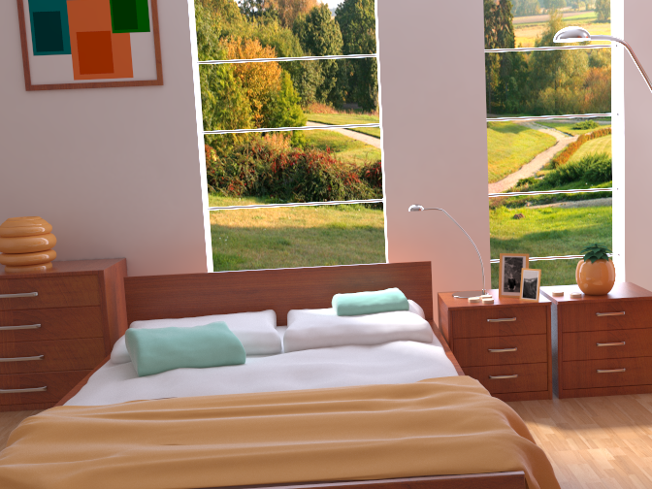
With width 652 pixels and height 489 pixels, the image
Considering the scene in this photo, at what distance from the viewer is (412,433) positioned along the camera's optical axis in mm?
2353

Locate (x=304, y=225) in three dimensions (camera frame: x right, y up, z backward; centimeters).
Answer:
(-16, 14, -634)

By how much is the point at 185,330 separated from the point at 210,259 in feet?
3.38

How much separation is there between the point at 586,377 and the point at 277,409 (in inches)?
63.9

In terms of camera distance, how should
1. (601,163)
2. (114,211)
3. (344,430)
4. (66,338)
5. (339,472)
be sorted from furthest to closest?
(601,163) > (114,211) > (66,338) > (344,430) > (339,472)

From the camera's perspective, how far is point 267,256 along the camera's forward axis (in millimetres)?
6348

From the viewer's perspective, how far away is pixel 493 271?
6272 mm

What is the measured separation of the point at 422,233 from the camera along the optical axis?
13.9 ft

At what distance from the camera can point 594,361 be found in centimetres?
360

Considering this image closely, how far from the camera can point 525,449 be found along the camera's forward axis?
2.26 meters

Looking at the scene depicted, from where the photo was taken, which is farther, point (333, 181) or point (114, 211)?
point (333, 181)

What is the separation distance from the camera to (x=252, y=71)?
20.3 feet

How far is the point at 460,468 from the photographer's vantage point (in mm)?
2121

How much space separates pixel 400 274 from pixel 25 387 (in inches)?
69.6

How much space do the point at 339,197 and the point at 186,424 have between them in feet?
13.0

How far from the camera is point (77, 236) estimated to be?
4.27m

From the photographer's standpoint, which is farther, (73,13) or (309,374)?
(73,13)

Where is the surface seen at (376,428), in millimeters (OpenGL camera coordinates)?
(143, -516, -2398)

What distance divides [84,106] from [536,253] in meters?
3.41

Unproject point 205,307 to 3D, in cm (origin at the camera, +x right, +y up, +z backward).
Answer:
(-56, -29, -404)

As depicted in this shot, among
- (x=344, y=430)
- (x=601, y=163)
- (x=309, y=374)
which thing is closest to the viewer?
(x=344, y=430)

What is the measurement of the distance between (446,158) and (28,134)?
2010 millimetres

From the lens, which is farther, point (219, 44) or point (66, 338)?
point (219, 44)
